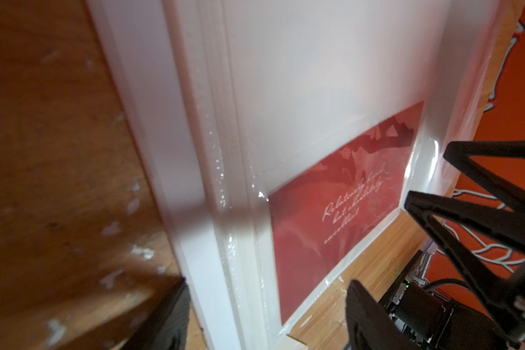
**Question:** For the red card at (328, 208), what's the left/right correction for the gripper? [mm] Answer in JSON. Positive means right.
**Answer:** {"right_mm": 34}

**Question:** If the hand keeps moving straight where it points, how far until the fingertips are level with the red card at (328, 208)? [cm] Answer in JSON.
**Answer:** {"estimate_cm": 4.5}

